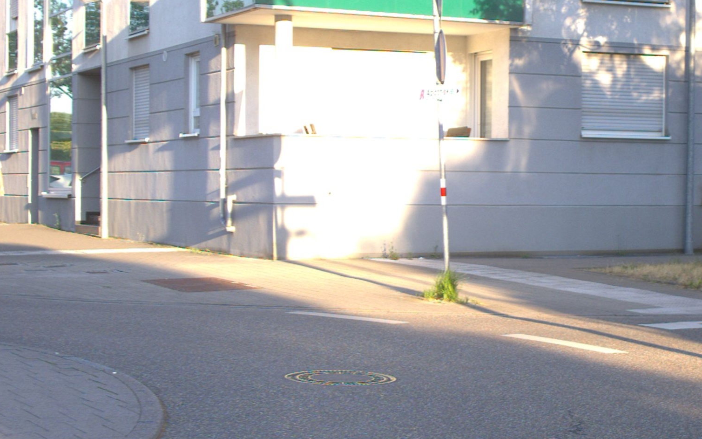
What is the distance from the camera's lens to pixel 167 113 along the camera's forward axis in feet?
91.2

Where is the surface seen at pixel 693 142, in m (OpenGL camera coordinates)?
(5.56, 1.25, -25.82)

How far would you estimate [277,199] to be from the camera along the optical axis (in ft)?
75.1

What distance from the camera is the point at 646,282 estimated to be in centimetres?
2046

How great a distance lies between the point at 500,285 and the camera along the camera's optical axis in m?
20.3

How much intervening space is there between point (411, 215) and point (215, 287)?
432 cm

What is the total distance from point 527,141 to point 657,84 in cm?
273

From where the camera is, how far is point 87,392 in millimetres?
10878

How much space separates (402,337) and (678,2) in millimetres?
8361

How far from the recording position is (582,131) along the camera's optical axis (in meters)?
24.8

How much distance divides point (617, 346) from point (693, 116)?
12166mm

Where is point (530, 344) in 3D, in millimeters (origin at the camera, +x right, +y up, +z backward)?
(1630, -1121, -14419)

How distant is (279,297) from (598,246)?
7753mm

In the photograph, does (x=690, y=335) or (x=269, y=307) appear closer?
(x=690, y=335)

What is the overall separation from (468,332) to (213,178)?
10.6 metres

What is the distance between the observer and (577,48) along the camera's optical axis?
81.2 feet

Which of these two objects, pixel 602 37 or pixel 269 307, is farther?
pixel 602 37

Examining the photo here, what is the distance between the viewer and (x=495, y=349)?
46.1 ft

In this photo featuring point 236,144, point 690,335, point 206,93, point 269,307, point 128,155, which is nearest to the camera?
point 690,335

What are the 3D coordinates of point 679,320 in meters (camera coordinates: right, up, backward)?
(3.47, -1.06, -16.83)

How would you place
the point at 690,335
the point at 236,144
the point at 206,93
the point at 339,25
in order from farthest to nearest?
the point at 206,93
the point at 236,144
the point at 339,25
the point at 690,335

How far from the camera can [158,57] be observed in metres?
28.4

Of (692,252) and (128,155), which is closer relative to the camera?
(692,252)
